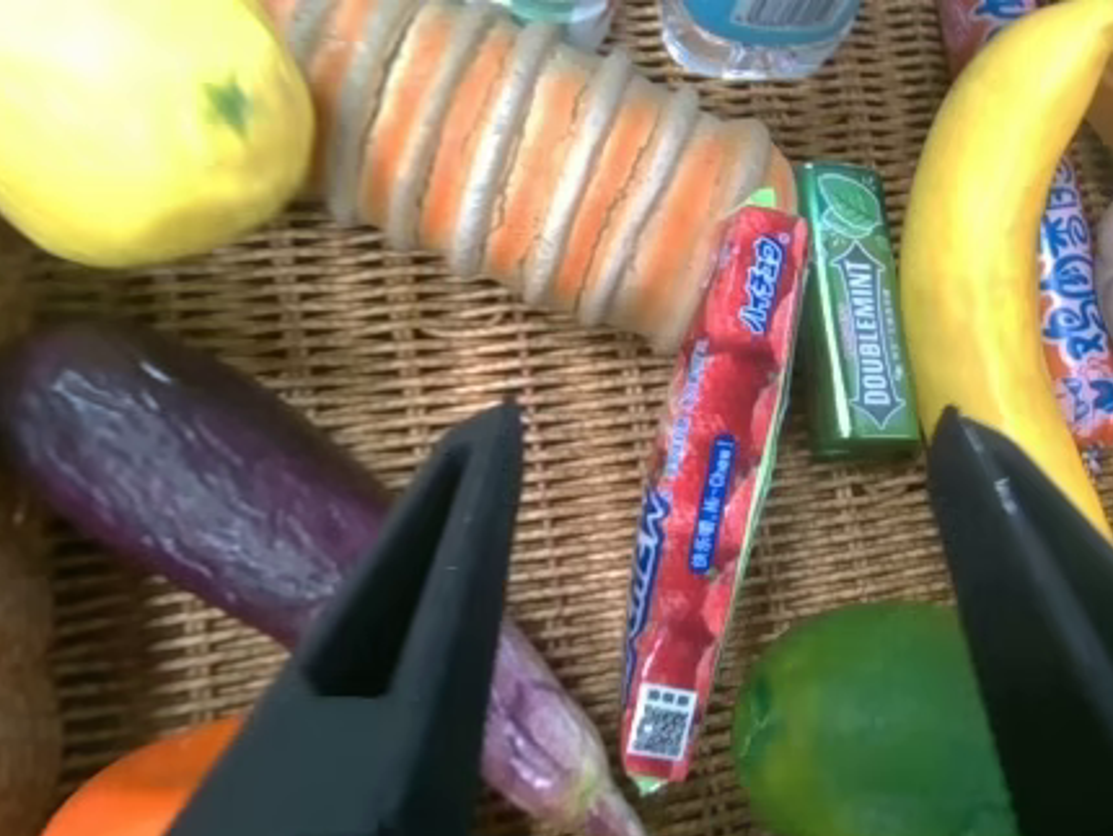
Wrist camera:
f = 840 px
The object referred to as the candy located at column 715, row 436 is roughly 5.5 inches long.
Side to side, the width of the candy located at column 715, row 436 is about 1.1 inches.
The z-distance from the camera to the eggplant is 6.7 inches.
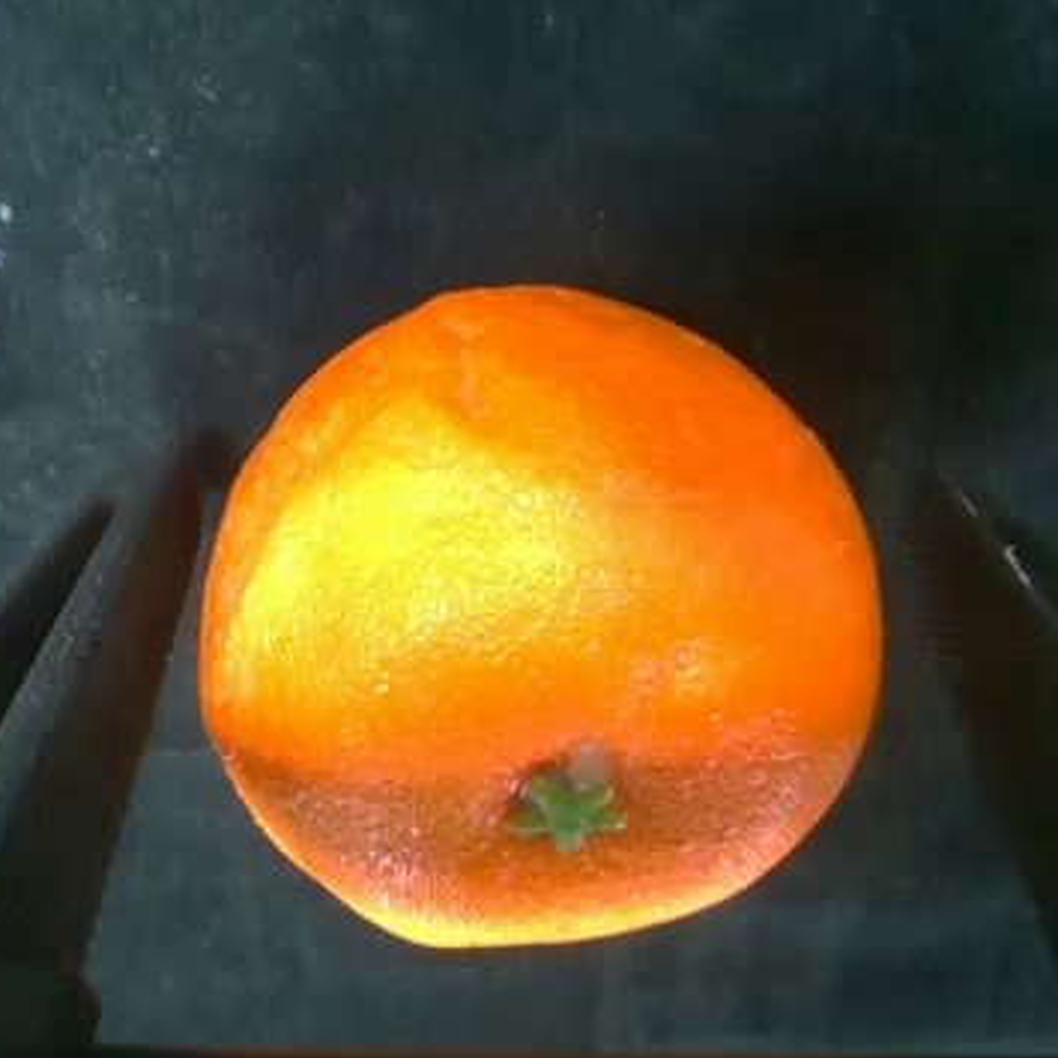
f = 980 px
Side to side, the width of the orange is about 2.5 inches.
The z-distance from the camera to the orange is 3.2 inches.
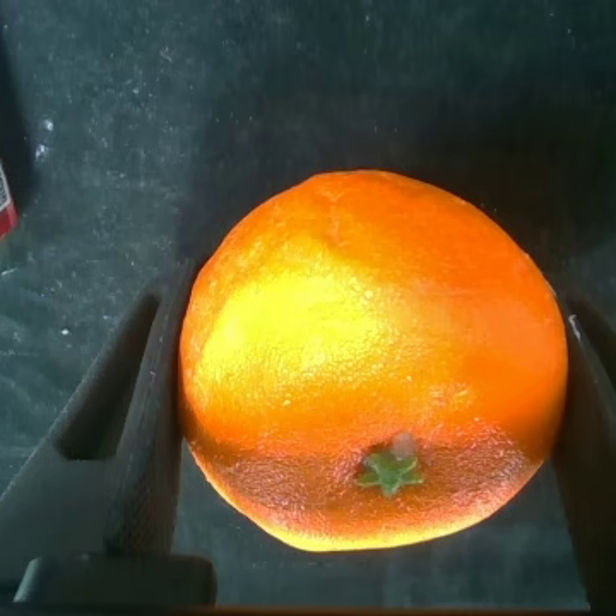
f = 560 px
The z-distance from the camera to the orange is 3.1 inches.
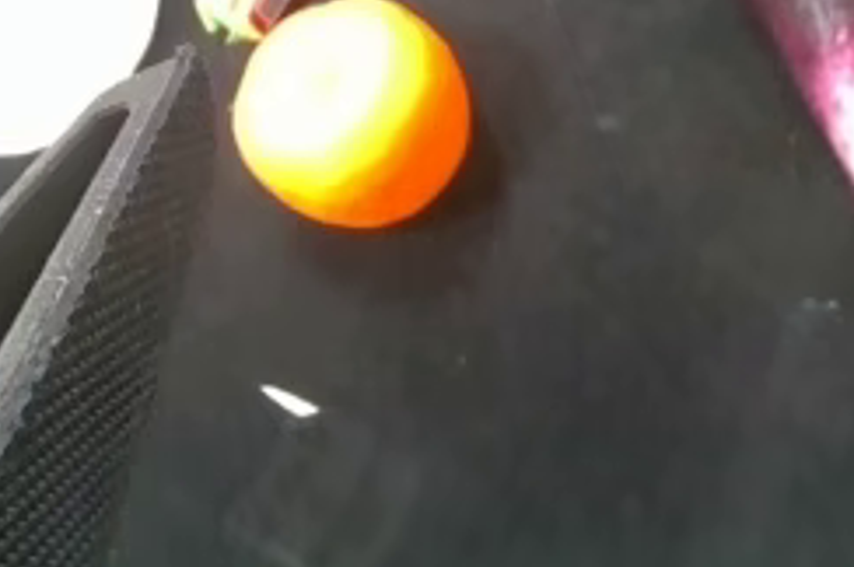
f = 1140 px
The z-distance from the camera to the orange is 13.6 inches.
